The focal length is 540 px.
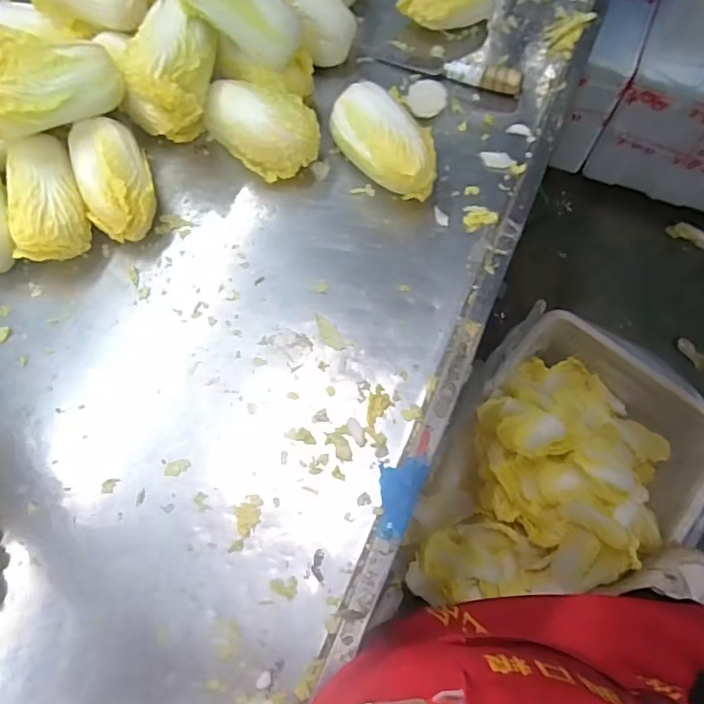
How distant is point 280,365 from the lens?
536mm

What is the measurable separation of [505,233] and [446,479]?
1.774ft

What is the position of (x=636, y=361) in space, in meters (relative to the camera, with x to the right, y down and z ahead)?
(0.567, 0.018, 1.070)

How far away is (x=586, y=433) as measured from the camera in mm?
1005

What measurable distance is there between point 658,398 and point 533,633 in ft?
2.119

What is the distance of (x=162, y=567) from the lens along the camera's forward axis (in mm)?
475

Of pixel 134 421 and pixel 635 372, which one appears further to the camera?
pixel 635 372

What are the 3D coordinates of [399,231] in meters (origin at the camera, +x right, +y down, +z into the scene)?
(0.052, -0.132, 0.587)

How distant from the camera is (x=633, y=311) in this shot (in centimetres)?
137.9

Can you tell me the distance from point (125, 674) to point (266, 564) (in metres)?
0.141

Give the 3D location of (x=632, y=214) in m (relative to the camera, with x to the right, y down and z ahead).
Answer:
(0.748, -0.366, 1.433)

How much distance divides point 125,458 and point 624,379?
0.988m

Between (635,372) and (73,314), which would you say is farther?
(635,372)

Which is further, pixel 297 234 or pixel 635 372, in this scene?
pixel 635 372

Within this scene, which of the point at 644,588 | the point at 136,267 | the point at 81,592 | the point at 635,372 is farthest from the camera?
the point at 635,372

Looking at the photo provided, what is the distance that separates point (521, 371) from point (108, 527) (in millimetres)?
807

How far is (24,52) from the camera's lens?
0.519m

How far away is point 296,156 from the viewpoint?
569mm

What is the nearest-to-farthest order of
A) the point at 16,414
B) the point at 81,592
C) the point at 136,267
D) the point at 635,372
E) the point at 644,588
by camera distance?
the point at 81,592
the point at 16,414
the point at 136,267
the point at 644,588
the point at 635,372

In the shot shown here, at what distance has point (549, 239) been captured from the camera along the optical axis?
4.725 feet

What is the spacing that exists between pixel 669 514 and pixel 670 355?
0.510m

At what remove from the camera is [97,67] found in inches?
21.40

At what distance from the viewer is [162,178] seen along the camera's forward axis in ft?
2.026
